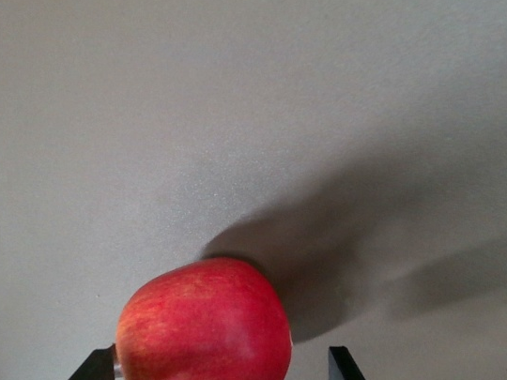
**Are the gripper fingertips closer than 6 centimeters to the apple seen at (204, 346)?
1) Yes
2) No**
1) Yes

